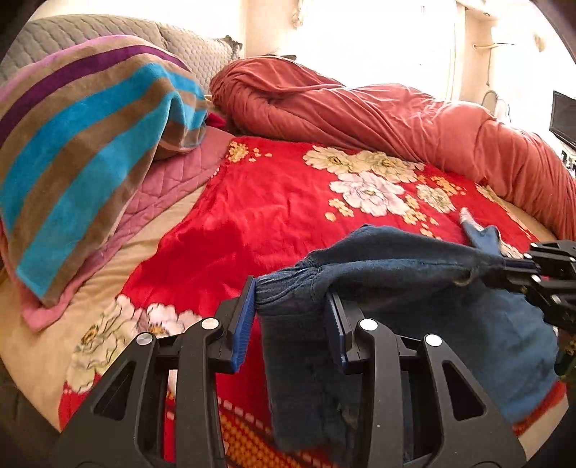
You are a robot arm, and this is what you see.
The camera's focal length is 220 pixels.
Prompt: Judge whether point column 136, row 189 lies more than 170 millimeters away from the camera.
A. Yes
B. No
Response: A

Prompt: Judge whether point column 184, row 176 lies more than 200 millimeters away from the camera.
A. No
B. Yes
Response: B

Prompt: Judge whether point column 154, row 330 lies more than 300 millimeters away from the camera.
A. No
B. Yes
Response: A

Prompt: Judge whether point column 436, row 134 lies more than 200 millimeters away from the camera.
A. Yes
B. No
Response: A

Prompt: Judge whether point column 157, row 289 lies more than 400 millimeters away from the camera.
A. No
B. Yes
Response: A

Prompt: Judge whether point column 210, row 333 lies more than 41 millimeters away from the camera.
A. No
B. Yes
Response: B

